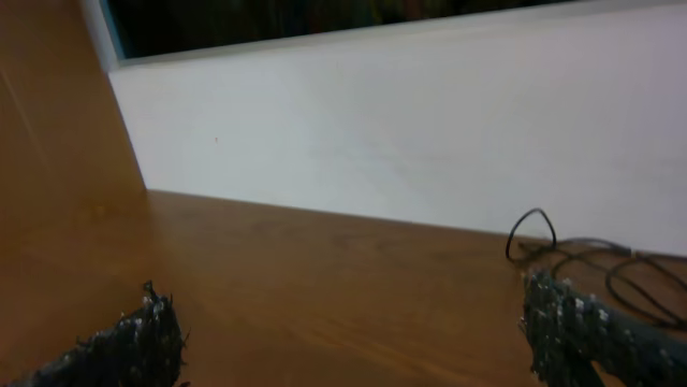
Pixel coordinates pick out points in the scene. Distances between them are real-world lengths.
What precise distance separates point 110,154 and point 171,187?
0.614ft

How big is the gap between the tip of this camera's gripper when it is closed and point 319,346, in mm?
388

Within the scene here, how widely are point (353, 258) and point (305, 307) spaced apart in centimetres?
14.0

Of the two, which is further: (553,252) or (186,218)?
(186,218)

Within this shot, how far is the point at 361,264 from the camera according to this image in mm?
600

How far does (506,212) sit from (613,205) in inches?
6.10

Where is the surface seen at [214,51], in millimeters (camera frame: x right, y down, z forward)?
(-300, -335, 824)

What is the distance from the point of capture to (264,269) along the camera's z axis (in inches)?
24.45

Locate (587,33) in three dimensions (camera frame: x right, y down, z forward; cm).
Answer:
(34.5, -22.0, 48.0)

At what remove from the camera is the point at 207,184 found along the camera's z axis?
37.66 inches

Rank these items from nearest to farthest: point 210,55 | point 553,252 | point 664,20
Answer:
point 664,20, point 553,252, point 210,55

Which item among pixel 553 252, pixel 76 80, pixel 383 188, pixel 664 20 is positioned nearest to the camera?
pixel 664 20

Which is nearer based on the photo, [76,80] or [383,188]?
[383,188]

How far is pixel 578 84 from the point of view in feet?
1.658

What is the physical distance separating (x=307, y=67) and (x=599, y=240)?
60.4 cm

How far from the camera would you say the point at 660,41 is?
0.451 m

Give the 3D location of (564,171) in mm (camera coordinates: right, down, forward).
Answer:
(359, -33, 555)

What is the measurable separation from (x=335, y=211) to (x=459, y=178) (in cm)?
28.5

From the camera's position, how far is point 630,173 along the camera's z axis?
51.5 centimetres

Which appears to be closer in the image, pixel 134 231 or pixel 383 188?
pixel 383 188

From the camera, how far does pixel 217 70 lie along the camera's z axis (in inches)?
31.56

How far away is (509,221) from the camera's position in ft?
2.046

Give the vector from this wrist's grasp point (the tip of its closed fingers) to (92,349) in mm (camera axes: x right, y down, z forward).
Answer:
(-47, -5, -29)

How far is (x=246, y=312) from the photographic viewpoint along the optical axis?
52.1 centimetres

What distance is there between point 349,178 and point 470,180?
0.803ft

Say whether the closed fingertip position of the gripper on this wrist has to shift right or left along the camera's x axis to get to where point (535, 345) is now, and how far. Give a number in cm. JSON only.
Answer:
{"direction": "right", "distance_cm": 5.2}

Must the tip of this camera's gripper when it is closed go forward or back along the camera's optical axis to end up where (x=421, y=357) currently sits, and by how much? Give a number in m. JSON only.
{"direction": "forward", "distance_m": 0.319}
